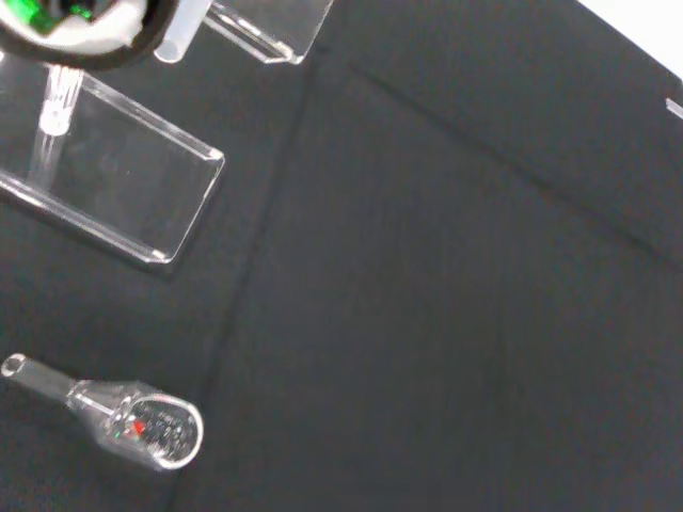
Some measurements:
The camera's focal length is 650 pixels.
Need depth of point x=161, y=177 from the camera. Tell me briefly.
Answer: The range from the camera to point x=161, y=177 is 42.8 cm.
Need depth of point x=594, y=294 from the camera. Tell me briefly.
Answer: The range from the camera to point x=594, y=294 is 61.7 cm.
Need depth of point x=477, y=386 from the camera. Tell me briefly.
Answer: The range from the camera to point x=477, y=386 is 49.6 cm.
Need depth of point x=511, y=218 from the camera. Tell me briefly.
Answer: The range from the camera to point x=511, y=218 is 60.1 cm.
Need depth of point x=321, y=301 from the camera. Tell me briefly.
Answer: The range from the camera to point x=321, y=301 is 45.4 cm.
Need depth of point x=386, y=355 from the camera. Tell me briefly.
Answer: The range from the camera to point x=386, y=355 is 46.3 cm.
